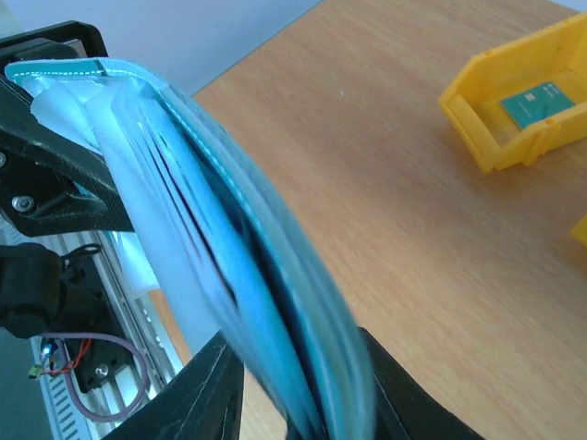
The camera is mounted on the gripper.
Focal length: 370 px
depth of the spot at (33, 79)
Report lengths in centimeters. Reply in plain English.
The estimated depth of the spot at (33, 79) from the camera is 11.8 cm.
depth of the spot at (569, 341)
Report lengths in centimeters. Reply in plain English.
The estimated depth of the spot at (569, 341) from the camera is 33.9 cm.
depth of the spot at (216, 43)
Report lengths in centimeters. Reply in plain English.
The estimated depth of the spot at (216, 43) from the camera is 66.5 cm.
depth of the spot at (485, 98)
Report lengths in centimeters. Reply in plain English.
The estimated depth of the spot at (485, 98) from the camera is 46.1 cm.
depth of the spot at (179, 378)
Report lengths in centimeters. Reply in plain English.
The estimated depth of the spot at (179, 378) from the camera is 6.5 cm.
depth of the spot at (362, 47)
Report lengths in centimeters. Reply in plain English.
The estimated depth of the spot at (362, 47) from the camera is 57.6 cm.
